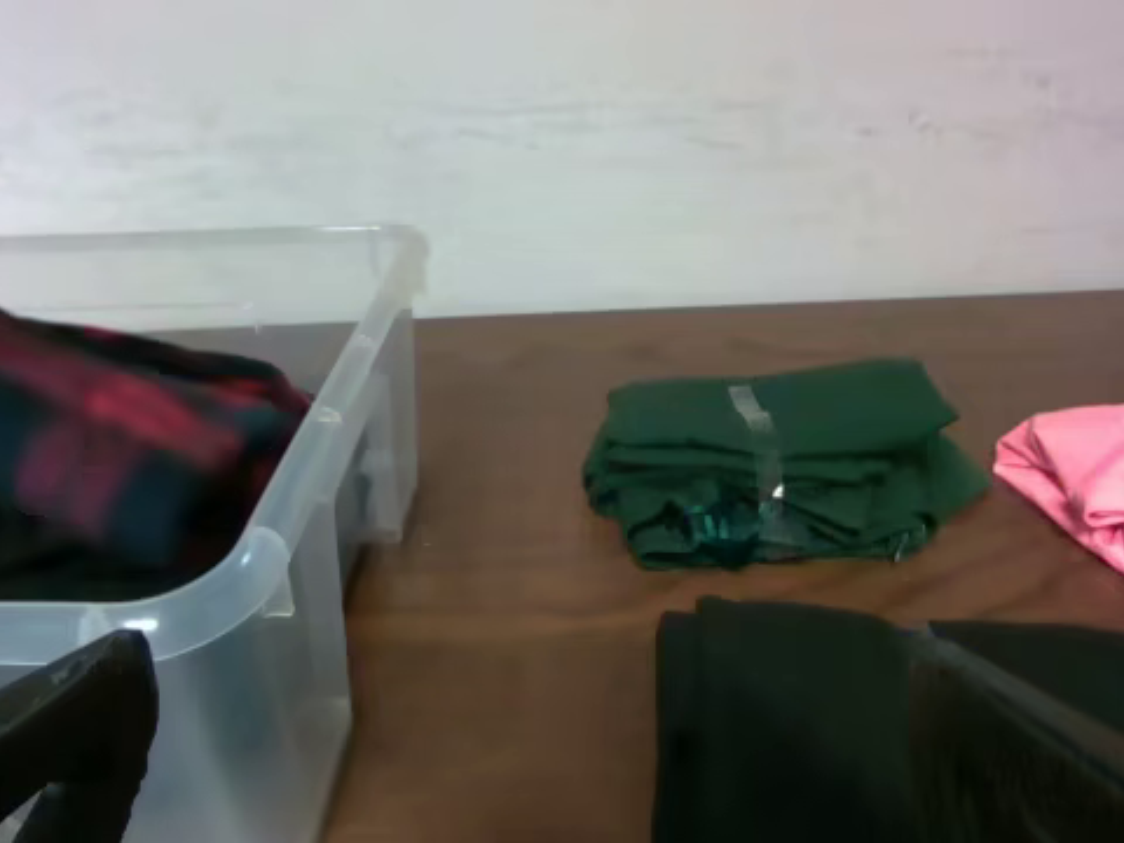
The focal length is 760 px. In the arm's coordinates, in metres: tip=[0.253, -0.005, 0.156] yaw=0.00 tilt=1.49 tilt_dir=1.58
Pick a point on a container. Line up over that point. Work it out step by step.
Container: at (291, 296)
Where the gripper would land: below the image
Offset right in the image ~ -0.130 m
Offset up in the image ~ 0.308 m
Image right, in the arm's axes = (cos(yaw), sin(yaw)) = (cos(0.00), sin(0.00)) = (1.000, 0.000)
Image up, in the arm's axes = (-sin(yaw), cos(yaw)) = (0.000, 1.000)
Move = offset right * image right + offset up * image up = -0.130 * (1.000, 0.000) + 0.308 * (0.000, 1.000) = (-0.130, 0.308) m
Goal = tip + move = (0.253, -0.005) + (-0.130, 0.308) = (0.123, 0.303) m
Distance to move = sqrt((-0.130)**2 + 0.308**2) = 0.334 m
Lined up before the move (within 0.02 m)? 0.334 >= 0.02, so no
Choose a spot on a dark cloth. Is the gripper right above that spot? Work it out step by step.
Dark cloth: at (785, 706)
Where the gripper would land: below the image
Offset right in the image ~ 0.076 m
Offset up in the image ~ 0.114 m
Image right, in the arm's axes = (cos(yaw), sin(yaw)) = (cos(0.00), sin(0.00)) = (1.000, 0.000)
Image up, in the arm's axes = (-sin(yaw), cos(yaw)) = (0.000, 1.000)
Move = offset right * image right + offset up * image up = 0.076 * (1.000, 0.000) + 0.114 * (0.000, 1.000) = (0.076, 0.114) m
Goal = tip + move = (0.253, -0.005) + (0.076, 0.114) = (0.329, 0.109) m
Distance to move = sqrt(0.076**2 + 0.114**2) = 0.137 m
Lined up (within 0.02 m)? 0.137 >= 0.02, so no
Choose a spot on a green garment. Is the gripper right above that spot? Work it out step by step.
Green garment: at (879, 478)
Where the gripper would land: below the image
Offset right in the image ~ 0.150 m
Offset up in the image ~ 0.228 m
Image right, in the arm's axes = (cos(yaw), sin(yaw)) = (cos(0.00), sin(0.00)) = (1.000, 0.000)
Image up, in the arm's axes = (-sin(yaw), cos(yaw)) = (0.000, 1.000)
Move = offset right * image right + offset up * image up = 0.150 * (1.000, 0.000) + 0.228 * (0.000, 1.000) = (0.150, 0.228) m
Goal = tip + move = (0.253, -0.005) + (0.150, 0.228) = (0.403, 0.223) m
Distance to move = sqrt(0.150**2 + 0.228**2) = 0.273 m
Lined up (within 0.02 m)? 0.273 >= 0.02, so no
